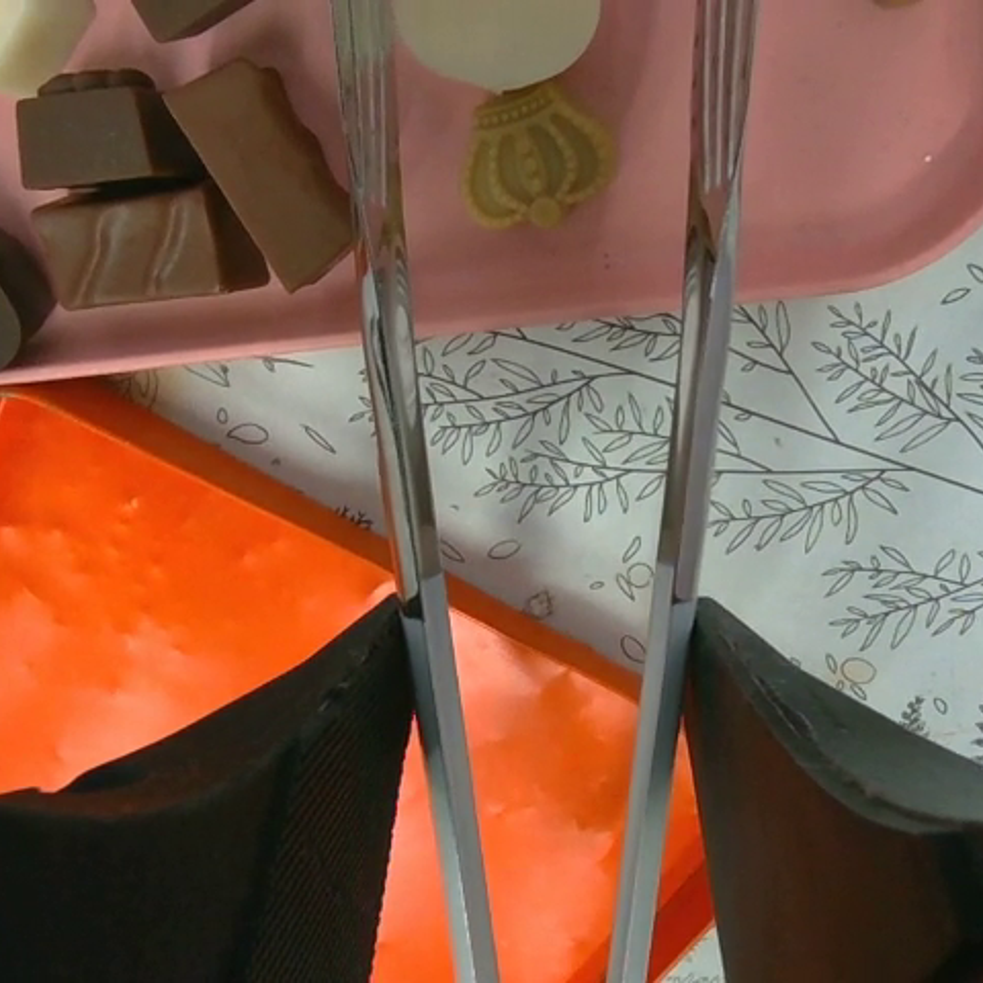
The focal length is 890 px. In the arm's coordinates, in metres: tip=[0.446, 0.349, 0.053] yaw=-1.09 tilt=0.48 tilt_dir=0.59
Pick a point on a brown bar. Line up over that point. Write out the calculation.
Brown bar: at (261, 152)
Where the gripper would land: (564, 505)
Error right in the picture: about -0.048 m
Error up in the picture: about 0.072 m
Picture right, in the arm's axes = (cos(yaw), sin(yaw)) = (cos(-1.09), sin(-1.09)) = (0.462, -0.887)
Picture up, in the arm's axes = (-sin(yaw), cos(yaw)) = (0.887, 0.462)
Move = error right * picture right + error up * picture up = -0.048 * (0.462, -0.887) + 0.072 * (0.887, 0.462) = (0.042, 0.076) m
Target = tip + move = (0.446, 0.349) + (0.042, 0.076) = (0.488, 0.425) m
Length of the move = sqrt(0.042^2 + 0.076^2) = 0.087 m
Lined up already (within 0.02 m)? 0.087 >= 0.02, so no
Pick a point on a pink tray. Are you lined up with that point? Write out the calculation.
Pink tray: at (893, 91)
Where the gripper would land: (564, 505)
Error right in the picture: about 0.058 m
Error up in the picture: about 0.080 m
Picture right, in the arm's axes = (cos(yaw), sin(yaw)) = (cos(-1.09), sin(-1.09)) = (0.462, -0.887)
Picture up, in the arm's axes = (-sin(yaw), cos(yaw)) = (0.887, 0.462)
Move = error right * picture right + error up * picture up = 0.058 * (0.462, -0.887) + 0.080 * (0.887, 0.462) = (0.098, -0.014) m
Target = tip + move = (0.446, 0.349) + (0.098, -0.014) = (0.544, 0.335) m
Length of the move = sqrt(0.098^2 + (-0.014)^2) = 0.099 m
Lined up (within 0.02 m)? 0.099 >= 0.02, so no
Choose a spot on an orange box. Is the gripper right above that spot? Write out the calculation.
Orange box: at (127, 578)
Where the gripper would land: (564, 505)
Error right in the picture: about -0.099 m
Error up in the picture: about -0.019 m
Picture right, in the arm's axes = (cos(yaw), sin(yaw)) = (cos(-1.09), sin(-1.09)) = (0.462, -0.887)
Picture up, in the arm's axes = (-sin(yaw), cos(yaw)) = (0.887, 0.462)
Move = error right * picture right + error up * picture up = -0.099 * (0.462, -0.887) + (-0.019) * (0.887, 0.462) = (-0.063, 0.079) m
Target = tip + move = (0.446, 0.349) + (-0.063, 0.079) = (0.383, 0.428) m
Length of the move = sqrt((-0.063)^2 + 0.079^2) = 0.101 m
Lined up (within 0.02 m)? 0.101 >= 0.02, so no
